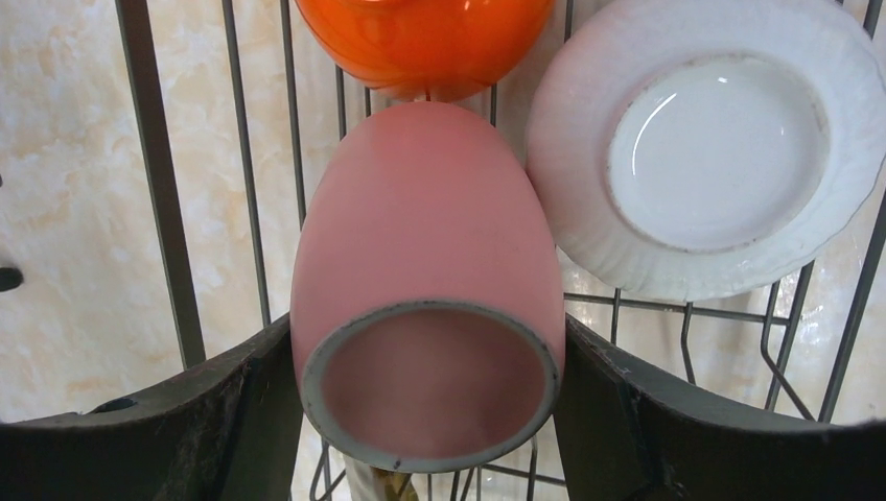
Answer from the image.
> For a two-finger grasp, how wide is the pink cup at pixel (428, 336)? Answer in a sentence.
The physical width of the pink cup at pixel (428, 336) comes out to 65 millimeters.
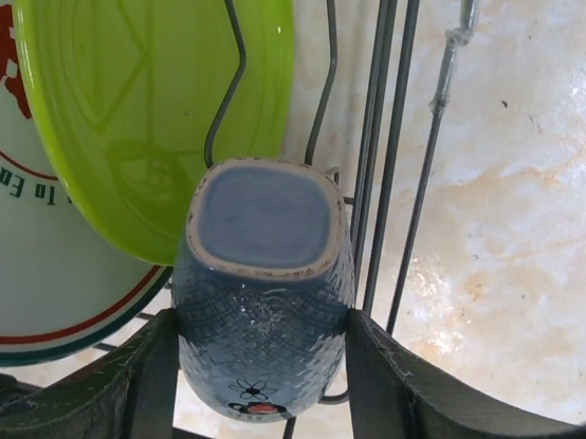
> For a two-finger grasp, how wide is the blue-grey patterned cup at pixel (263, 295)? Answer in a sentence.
The physical width of the blue-grey patterned cup at pixel (263, 295) comes out to 53 millimeters.
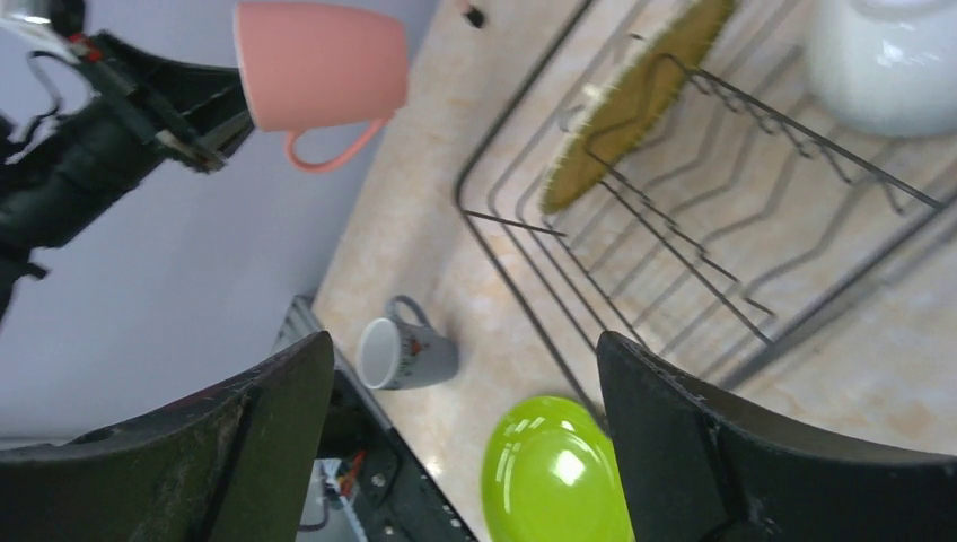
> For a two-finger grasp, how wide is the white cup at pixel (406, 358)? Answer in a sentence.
The physical width of the white cup at pixel (406, 358) comes out to 85 millimeters.
